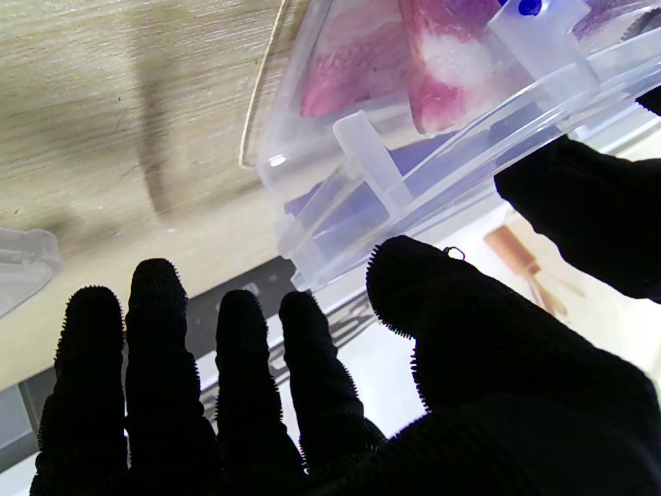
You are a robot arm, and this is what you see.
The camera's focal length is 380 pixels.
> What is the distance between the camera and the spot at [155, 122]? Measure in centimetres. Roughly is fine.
12
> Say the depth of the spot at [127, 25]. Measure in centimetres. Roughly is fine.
8
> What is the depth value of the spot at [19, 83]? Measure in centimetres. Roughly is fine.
8
